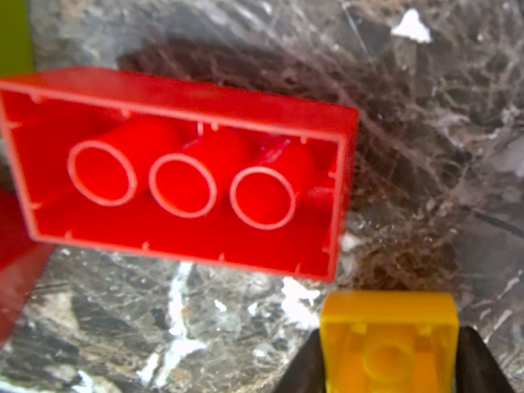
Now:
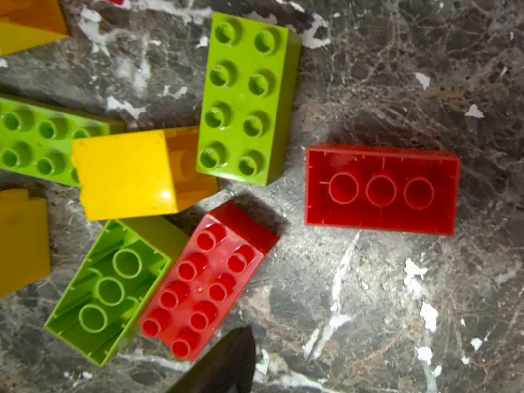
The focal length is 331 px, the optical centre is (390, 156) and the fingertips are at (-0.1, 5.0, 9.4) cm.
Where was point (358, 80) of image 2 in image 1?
out of view
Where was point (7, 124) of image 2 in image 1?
out of view
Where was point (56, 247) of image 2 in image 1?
out of view
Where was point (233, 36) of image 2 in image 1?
out of view
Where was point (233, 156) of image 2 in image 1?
out of view
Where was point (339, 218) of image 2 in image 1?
[103, 232]
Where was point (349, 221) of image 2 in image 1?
[124, 238]
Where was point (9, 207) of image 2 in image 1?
out of view
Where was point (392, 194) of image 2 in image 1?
[208, 194]
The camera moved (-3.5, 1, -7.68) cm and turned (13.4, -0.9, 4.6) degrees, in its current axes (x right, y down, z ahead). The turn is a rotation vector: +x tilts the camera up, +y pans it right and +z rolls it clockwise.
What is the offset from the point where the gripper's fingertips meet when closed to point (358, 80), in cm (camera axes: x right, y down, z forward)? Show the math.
Same point in image 1: out of view, so can't triangulate
Estimated depth ≈ 15.5 cm
Right of the camera ≈ -1.5 cm
Down from the camera ≈ -3.3 cm
From the fingertips = (right, down, depth) − fingertips = (-1.5, -3.3, 15.5) − (-0.1, 5.0, 9.4) = (-1.4, -8.3, 6.1) cm
Is that point where the fingertips would close? no
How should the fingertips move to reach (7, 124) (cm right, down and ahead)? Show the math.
Same point in image 1: out of view, so can't triangulate
Estimated depth ≈ 14.9 cm
Right of the camera = (x − centre x) × depth / focal length = (7 − 390) × 14.9 / 331 = -17.2 cm
Down from the camera = (y − centre y) × depth / focal length = (124 − 156) × 14.9 / 331 = -1.4 cm
From the fingertips = (right, down, depth) − fingertips = (-17.2, -1.4, 14.9) − (-0.1, 5.0, 9.4) = (-17.1, -6.4, 5.5) cm
Is that point where the fingertips would close? no
